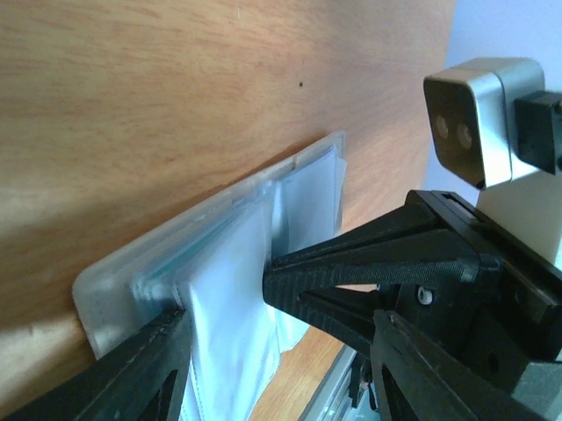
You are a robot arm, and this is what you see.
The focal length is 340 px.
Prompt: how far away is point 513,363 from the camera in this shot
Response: 4.3 in

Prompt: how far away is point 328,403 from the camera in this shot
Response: 12.4 in

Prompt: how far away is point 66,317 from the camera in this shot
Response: 3.1 in

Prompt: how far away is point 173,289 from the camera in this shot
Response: 3.7 in

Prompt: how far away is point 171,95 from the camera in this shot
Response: 3.7 in

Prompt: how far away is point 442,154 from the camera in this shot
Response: 5.9 in

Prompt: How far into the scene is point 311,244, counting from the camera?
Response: 7.1 in

